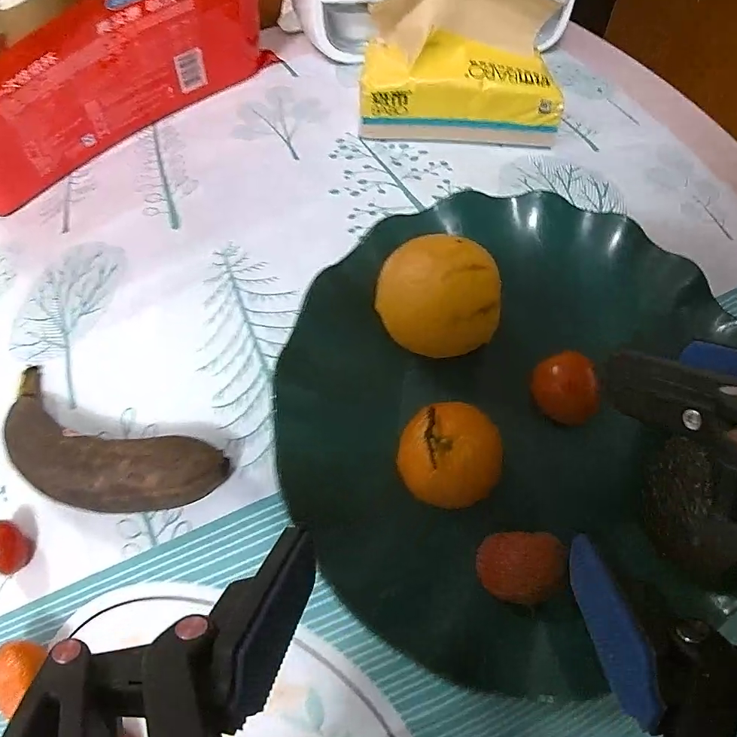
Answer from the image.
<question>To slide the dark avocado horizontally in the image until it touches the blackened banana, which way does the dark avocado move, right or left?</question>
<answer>Left.</answer>
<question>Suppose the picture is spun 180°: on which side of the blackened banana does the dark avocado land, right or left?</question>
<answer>Left.</answer>
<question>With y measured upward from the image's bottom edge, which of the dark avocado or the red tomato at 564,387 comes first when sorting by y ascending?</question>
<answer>The dark avocado.</answer>
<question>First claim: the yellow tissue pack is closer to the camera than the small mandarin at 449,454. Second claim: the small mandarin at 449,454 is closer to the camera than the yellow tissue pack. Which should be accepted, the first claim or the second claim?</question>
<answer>The second claim.</answer>
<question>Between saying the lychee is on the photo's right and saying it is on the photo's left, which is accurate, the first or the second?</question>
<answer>The first.</answer>
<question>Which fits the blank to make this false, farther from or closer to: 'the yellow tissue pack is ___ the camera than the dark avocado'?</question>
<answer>Closer to.</answer>
